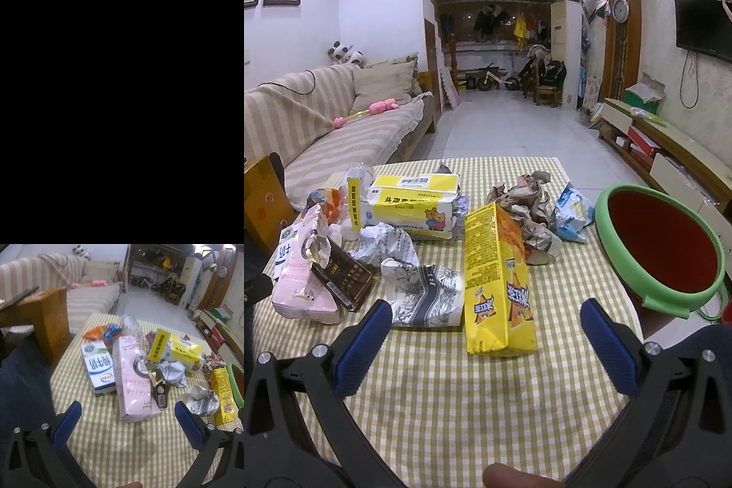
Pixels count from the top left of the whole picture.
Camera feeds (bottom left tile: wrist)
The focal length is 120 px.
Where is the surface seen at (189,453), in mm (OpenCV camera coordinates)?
(126, 166, 144)

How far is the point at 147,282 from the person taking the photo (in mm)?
3408

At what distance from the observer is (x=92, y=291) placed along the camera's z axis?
0.91 meters

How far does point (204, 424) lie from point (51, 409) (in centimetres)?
21.3

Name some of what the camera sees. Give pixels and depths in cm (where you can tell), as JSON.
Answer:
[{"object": "dark foil wrapper", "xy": [159, 388], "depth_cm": 17.2}, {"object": "clear bottle", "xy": [130, 325]}, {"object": "pink pack", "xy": [135, 381], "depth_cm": 16.9}, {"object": "wooden stool", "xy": [47, 319], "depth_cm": 20.3}, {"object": "milk carton", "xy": [99, 368], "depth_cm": 20.4}]

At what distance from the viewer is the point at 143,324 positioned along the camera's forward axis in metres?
0.42

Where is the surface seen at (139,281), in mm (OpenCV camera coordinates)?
(607, -3225, 3461)

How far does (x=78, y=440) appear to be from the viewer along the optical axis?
0.493 ft

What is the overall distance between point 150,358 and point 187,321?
2.20 metres

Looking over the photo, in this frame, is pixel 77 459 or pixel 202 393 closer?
pixel 77 459

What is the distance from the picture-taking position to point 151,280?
3409 mm

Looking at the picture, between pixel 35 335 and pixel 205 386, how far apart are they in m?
0.49

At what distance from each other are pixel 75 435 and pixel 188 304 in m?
3.54

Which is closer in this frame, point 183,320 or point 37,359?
point 37,359

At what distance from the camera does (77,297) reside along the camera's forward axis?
29.59 inches

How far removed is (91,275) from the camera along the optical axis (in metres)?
1.14

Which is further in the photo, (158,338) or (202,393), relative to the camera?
(158,338)

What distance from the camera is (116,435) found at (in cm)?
16.6
